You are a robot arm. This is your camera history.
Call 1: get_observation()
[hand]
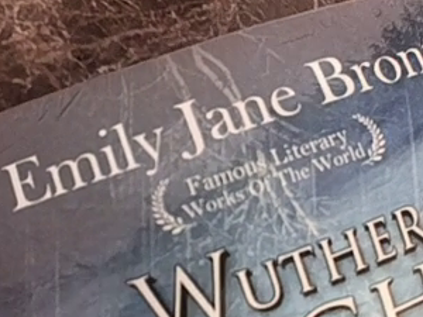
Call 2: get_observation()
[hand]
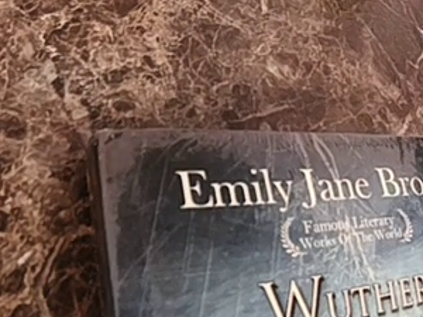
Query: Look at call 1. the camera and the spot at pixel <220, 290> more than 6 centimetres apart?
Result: yes
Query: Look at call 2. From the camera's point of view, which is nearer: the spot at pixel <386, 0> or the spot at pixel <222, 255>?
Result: the spot at pixel <222, 255>
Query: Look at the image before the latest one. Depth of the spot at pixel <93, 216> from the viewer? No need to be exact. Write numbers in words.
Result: ten centimetres
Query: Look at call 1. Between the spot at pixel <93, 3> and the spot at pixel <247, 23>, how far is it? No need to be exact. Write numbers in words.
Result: seven centimetres
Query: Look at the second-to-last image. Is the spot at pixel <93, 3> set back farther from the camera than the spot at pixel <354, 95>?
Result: yes
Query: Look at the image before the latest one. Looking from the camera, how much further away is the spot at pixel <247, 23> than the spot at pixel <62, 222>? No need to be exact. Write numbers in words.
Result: eleven centimetres
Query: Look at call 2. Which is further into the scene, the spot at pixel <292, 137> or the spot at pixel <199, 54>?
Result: the spot at pixel <199, 54>
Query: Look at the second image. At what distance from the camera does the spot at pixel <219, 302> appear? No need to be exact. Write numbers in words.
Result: twelve centimetres
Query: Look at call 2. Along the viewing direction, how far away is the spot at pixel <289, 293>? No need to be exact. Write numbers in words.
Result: thirteen centimetres
